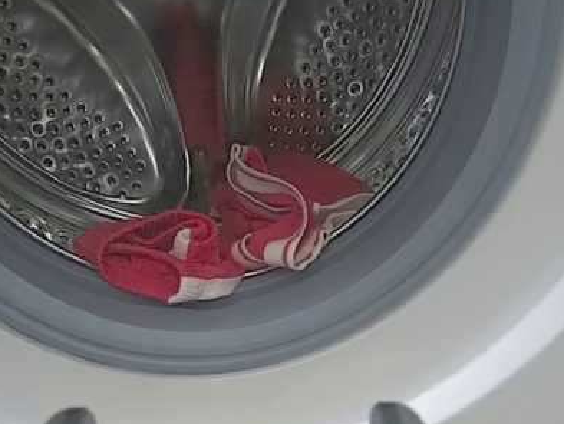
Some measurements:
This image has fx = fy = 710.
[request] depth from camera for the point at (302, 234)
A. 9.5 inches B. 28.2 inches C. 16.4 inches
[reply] C
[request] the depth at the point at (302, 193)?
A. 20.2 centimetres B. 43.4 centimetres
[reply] B
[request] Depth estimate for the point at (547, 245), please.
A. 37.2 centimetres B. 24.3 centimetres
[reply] A
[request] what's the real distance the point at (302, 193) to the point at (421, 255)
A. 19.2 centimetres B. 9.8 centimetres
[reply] B
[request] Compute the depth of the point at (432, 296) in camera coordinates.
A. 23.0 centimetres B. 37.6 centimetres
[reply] B
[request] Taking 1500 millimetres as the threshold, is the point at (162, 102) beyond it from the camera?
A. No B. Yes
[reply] A
